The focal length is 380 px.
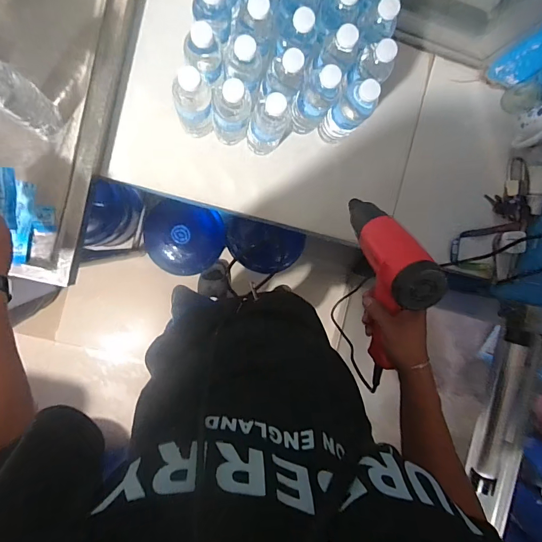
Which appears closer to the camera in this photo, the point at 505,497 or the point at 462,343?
the point at 505,497

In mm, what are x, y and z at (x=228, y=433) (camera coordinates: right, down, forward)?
(-36, 136, 319)

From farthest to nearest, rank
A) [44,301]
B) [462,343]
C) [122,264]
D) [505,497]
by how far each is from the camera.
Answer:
[462,343] → [122,264] → [44,301] → [505,497]

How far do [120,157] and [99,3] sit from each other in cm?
26.1

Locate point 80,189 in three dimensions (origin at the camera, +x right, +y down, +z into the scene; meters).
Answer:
(-0.339, -0.145, 0.680)

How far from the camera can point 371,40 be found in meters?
0.62

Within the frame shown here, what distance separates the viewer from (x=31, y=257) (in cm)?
67.3

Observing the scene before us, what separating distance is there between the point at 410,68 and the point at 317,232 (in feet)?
1.28

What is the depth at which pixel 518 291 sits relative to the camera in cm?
83.4

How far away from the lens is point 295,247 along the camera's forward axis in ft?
4.35

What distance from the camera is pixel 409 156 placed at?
816 mm

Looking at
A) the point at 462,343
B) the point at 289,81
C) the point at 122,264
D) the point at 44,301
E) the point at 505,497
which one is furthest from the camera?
the point at 462,343

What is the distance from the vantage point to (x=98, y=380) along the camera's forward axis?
1.59 meters

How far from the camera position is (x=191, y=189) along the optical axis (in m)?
0.76

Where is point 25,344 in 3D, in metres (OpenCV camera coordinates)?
(-0.914, 0.275, 1.424)

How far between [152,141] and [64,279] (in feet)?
1.01

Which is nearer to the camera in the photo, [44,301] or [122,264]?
[44,301]

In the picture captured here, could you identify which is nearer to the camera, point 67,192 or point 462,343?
point 67,192

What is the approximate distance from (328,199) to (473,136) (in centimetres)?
35.5

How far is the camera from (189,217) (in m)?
1.22

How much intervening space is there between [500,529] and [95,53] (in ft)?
3.74

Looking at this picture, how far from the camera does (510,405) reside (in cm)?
70.3

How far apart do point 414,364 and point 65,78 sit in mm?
763
